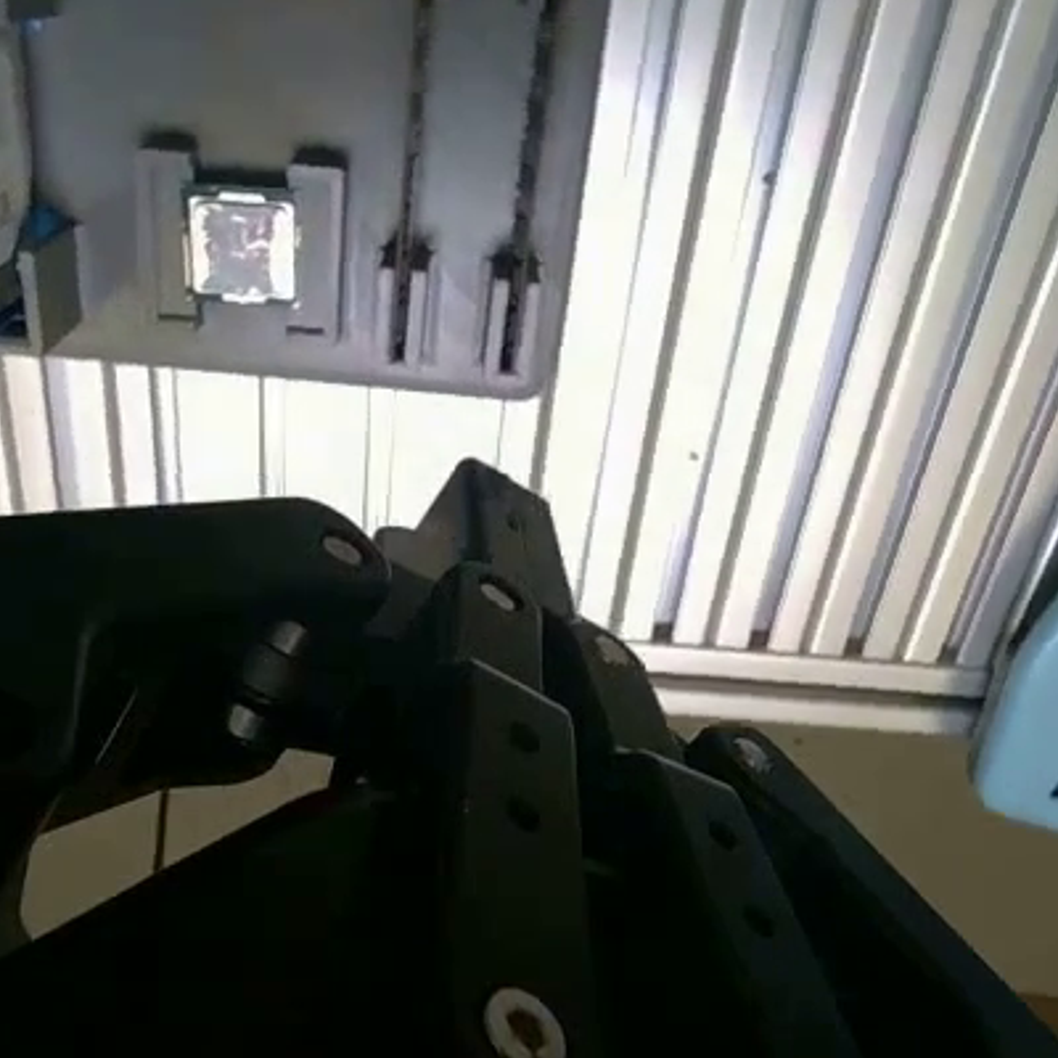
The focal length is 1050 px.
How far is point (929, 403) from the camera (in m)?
0.38
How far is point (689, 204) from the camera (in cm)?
33.9
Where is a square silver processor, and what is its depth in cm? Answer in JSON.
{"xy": [239, 228], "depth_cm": 32.6}
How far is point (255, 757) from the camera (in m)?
0.10
